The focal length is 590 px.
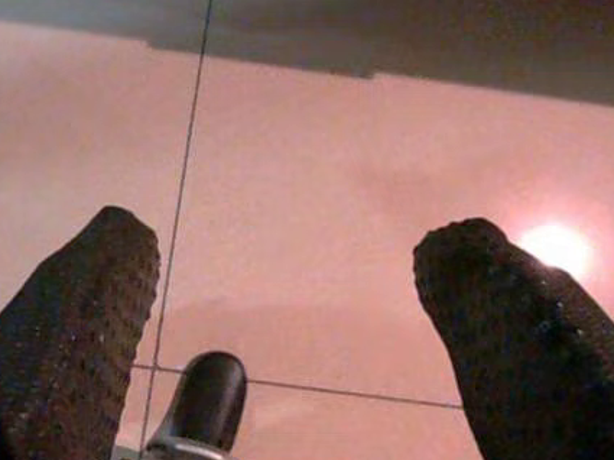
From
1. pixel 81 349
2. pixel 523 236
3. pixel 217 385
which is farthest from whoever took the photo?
pixel 523 236

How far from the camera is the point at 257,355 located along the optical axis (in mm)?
657

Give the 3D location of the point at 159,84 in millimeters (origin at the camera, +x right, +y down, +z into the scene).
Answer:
(-178, -175, 679)

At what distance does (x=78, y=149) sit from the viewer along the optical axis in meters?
0.66

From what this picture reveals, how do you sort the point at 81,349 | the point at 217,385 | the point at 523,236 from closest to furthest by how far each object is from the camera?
the point at 81,349 → the point at 217,385 → the point at 523,236

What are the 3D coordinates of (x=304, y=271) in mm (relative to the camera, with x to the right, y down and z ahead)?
(-5, 46, 676)

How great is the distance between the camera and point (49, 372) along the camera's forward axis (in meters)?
0.06

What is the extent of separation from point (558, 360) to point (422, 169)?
65.4 centimetres

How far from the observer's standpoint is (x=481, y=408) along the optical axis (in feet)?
0.29

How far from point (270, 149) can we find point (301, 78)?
0.10m

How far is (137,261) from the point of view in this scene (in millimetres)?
92

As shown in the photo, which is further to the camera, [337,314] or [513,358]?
[337,314]

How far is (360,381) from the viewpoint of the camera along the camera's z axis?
66.9 cm

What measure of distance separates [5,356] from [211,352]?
60.3 centimetres

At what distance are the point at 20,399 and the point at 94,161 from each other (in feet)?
2.12

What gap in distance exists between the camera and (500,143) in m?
0.73

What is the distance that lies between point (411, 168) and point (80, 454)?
666 millimetres

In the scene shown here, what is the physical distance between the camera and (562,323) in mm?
73

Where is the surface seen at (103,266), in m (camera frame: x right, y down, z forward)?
(-0.028, 0.005, 0.079)

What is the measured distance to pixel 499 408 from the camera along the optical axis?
0.08 metres

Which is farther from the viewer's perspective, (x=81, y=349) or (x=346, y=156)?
(x=346, y=156)

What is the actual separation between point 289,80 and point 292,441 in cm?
41.6
